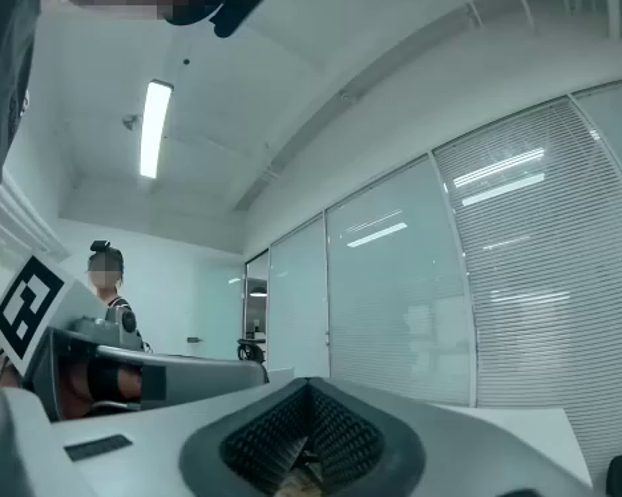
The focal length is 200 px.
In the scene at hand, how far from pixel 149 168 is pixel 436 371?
295.4cm

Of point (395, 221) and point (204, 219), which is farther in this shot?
point (204, 219)

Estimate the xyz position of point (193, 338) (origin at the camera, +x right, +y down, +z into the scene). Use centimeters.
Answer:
(-161.6, 119.1, 234.6)

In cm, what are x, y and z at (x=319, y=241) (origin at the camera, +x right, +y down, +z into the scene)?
(8.2, -7.1, 191.6)

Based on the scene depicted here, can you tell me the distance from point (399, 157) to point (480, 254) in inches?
36.23

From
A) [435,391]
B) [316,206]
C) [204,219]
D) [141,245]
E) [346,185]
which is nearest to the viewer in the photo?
[435,391]

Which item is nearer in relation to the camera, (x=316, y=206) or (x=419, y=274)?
(x=419, y=274)

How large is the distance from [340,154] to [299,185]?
0.663 meters

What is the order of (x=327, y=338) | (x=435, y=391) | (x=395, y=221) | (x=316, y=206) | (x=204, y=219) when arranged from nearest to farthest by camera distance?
(x=435, y=391) → (x=395, y=221) → (x=327, y=338) → (x=316, y=206) → (x=204, y=219)

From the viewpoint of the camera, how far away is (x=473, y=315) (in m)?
0.831

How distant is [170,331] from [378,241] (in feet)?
8.889

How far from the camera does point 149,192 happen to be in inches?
102.36

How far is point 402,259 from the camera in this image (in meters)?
1.242

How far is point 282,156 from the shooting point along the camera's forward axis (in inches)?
104.65

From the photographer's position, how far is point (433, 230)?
1123 mm

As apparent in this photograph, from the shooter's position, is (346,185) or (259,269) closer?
(346,185)

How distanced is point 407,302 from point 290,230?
61.05 inches

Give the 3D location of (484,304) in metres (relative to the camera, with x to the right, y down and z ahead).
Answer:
(0.891, 0.268, 0.811)

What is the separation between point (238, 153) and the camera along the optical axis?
2429 mm

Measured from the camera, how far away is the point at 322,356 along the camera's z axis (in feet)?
4.983

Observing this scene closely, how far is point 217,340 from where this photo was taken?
2534 mm

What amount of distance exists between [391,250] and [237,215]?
2913 mm

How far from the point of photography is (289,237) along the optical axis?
92.73 inches
